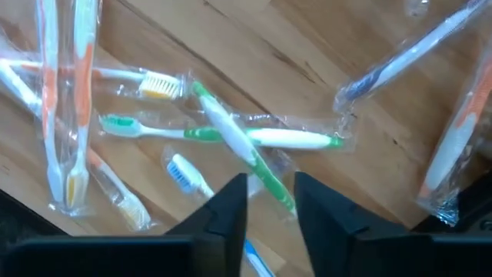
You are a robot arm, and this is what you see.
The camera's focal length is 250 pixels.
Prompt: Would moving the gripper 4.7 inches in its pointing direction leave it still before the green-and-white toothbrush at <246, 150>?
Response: No

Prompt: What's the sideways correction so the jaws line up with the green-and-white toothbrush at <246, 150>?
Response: 0.6 inches left

